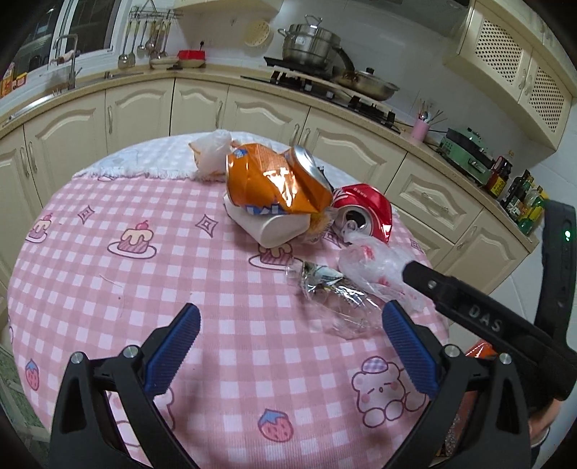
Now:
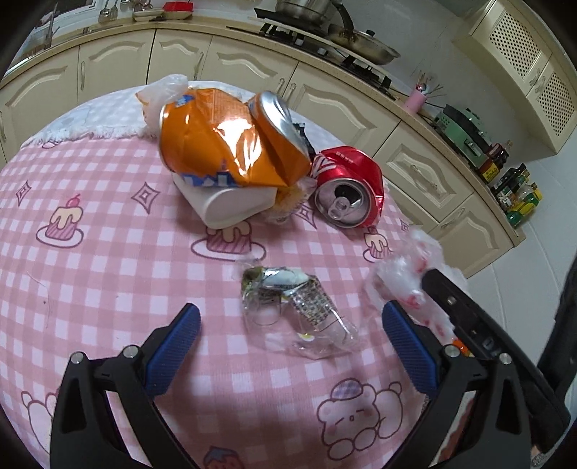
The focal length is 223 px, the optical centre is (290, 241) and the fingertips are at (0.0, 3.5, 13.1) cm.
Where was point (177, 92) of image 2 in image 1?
[224, 143]
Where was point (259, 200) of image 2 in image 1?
[299, 224]
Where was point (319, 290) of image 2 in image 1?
[350, 285]
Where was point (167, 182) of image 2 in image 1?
[222, 214]
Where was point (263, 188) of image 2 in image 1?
[302, 214]
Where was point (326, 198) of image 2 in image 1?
[345, 223]
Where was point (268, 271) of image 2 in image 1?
[318, 266]
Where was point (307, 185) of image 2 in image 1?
[330, 213]
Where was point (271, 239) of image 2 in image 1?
[307, 255]
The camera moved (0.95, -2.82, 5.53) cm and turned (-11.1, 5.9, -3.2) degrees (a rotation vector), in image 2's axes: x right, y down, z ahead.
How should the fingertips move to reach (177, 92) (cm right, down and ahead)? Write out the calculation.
Match in image 1: (224, 143)
Lens distortion: too large to triangulate
Depth by eye ≈ 15.8 cm
Right of the camera ≈ -10.7 cm
Down from the camera ≈ -14.3 cm
Offset = (right, down, depth) - fingertips = (-10.7, -14.3, 15.8) - (0.0, 3.5, 13.1) = (-10.7, -17.8, 2.7) cm
If I closed now, would that point be between the fingertips? no
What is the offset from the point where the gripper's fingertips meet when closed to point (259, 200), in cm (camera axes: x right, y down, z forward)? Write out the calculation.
Match in image 1: (299, 224)
Lens distortion: too large to triangulate
Depth by eye ≈ 14.9 cm
Right of the camera = (x - centre x) · depth / focal length = (259 - 290) · 14.9 / 223 = -2.1 cm
Down from the camera = (y - centre y) · depth / focal length = (200 - 241) · 14.9 / 223 = -2.7 cm
Offset = (right, down, depth) - fingertips = (-2.1, -2.7, 14.9) - (0.0, 3.5, 13.1) = (-2.1, -6.2, 1.8) cm
If I closed now, would that point be between the fingertips? no
